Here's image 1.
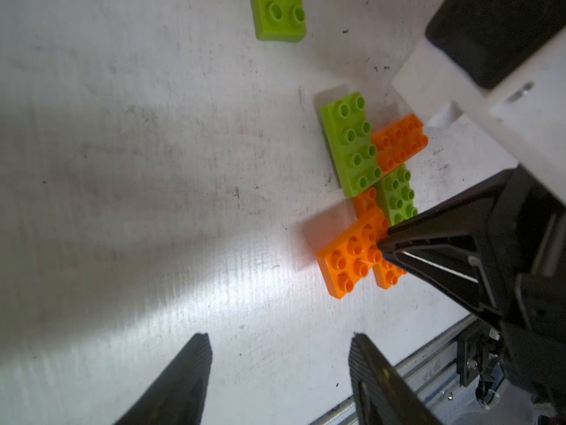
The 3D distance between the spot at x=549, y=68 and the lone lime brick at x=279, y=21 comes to 12 centimetres.
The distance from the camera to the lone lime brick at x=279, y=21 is 14 centimetres.
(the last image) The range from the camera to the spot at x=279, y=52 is 15 centimetres.
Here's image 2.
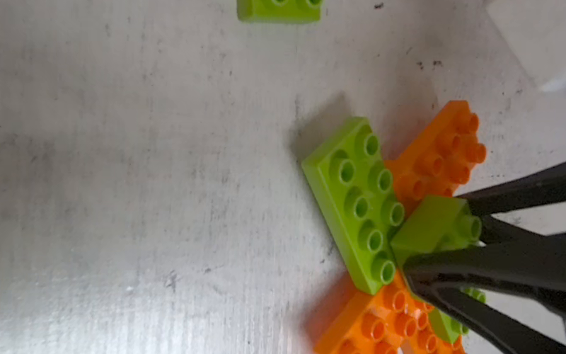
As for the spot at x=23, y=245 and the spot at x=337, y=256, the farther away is the spot at x=337, y=256.
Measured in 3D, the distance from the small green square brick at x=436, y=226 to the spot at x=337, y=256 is 4 centimetres.
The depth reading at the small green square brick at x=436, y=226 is 20 centimetres.
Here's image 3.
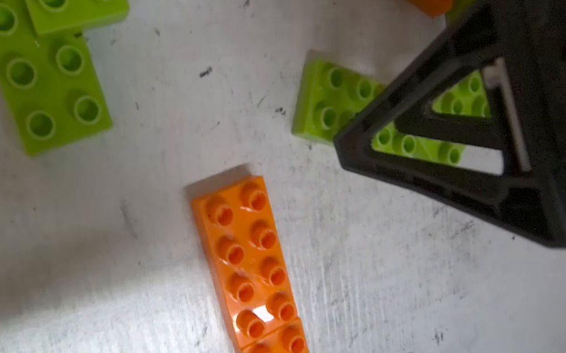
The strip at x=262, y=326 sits 16 centimetres from the camera.
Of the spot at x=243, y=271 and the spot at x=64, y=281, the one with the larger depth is the spot at x=243, y=271.
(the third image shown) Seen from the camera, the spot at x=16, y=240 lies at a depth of 11 centimetres.
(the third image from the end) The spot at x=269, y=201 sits 16 centimetres from the camera.
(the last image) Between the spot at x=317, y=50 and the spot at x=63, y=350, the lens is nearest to the spot at x=63, y=350.
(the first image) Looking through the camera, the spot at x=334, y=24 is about 17 centimetres away.
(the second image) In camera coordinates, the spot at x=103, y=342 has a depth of 15 centimetres.
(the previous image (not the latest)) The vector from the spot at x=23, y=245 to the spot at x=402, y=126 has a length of 17 centimetres.
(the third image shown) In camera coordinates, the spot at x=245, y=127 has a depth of 17 centimetres.
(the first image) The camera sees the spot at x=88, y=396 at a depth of 12 centimetres.
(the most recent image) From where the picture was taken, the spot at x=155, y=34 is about 14 centimetres away.
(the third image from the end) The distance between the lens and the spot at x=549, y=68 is 7 centimetres.
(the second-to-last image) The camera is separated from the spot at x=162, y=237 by 16 centimetres.
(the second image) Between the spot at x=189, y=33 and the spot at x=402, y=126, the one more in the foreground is the spot at x=189, y=33.
